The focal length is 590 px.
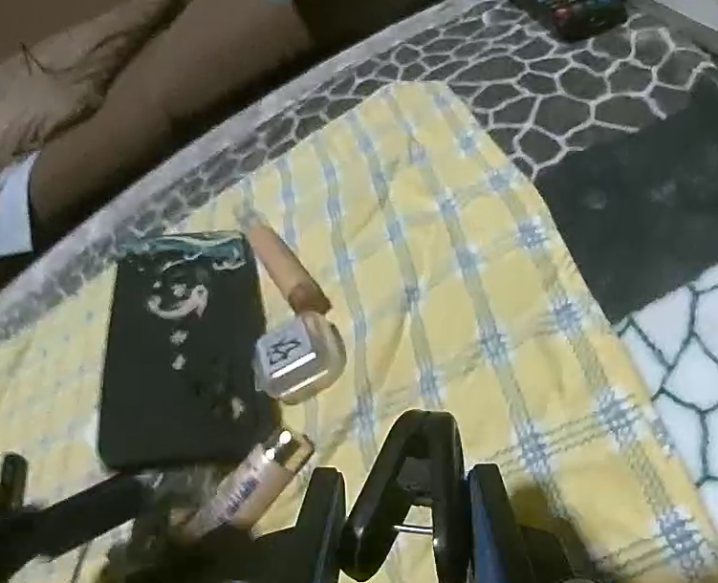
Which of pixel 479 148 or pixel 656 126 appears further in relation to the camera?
pixel 479 148

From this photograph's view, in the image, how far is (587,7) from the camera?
0.313 m

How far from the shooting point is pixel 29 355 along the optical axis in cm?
42.5

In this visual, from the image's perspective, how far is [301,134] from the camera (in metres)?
0.411

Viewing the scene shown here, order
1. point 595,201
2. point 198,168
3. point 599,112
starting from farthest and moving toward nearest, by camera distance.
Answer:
1. point 198,168
2. point 599,112
3. point 595,201

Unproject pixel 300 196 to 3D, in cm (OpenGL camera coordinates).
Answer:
(-3.5, 5.6, -34.7)

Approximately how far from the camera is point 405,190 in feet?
0.971

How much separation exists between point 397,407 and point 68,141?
0.961 m

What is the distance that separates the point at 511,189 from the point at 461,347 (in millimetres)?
84

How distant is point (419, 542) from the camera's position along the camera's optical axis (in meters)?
0.174

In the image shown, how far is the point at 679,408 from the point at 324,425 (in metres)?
0.132

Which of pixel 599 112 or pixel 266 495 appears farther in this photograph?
pixel 599 112

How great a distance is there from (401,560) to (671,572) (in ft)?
0.277

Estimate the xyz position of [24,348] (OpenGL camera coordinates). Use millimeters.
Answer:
(-282, -43, -437)

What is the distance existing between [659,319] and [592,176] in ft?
0.278

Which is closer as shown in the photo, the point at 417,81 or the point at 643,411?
the point at 643,411

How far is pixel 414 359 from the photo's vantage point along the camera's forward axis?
223 mm

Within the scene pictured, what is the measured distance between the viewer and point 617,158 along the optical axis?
242mm

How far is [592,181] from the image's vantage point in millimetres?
240

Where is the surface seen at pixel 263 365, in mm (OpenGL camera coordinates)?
(-40, -31, -244)

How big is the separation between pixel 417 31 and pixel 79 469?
39.8 cm

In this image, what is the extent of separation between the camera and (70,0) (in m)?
1.252

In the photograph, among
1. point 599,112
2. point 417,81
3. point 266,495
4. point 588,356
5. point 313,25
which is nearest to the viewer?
point 588,356
